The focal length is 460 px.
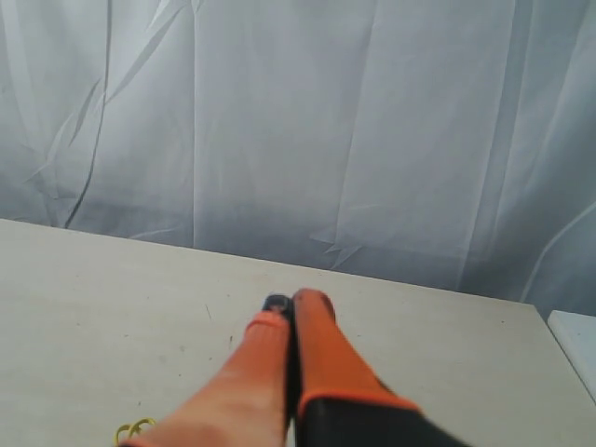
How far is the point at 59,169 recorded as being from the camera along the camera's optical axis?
0.793 meters

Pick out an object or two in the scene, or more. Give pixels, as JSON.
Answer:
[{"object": "yellow cable", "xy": [133, 431]}]

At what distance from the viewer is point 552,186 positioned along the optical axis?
2.239 feet

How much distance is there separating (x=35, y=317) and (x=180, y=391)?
0.696ft

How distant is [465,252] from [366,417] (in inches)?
29.14

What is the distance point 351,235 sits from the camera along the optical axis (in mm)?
773

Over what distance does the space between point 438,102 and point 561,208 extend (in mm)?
253

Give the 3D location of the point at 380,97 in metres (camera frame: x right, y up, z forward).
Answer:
(0.120, 0.153, 0.657)

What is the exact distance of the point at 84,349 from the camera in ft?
1.710

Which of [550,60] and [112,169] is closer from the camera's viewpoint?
[550,60]

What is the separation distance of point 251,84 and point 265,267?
277 mm

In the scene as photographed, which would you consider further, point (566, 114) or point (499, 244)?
point (499, 244)

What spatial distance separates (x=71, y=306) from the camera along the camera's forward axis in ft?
1.900

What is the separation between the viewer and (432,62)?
62.4 cm

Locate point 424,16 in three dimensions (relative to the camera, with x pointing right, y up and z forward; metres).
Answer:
(0.165, 0.243, 0.598)

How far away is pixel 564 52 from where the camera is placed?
1.950ft

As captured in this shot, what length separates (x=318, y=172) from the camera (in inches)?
28.71

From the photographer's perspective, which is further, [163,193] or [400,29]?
[163,193]
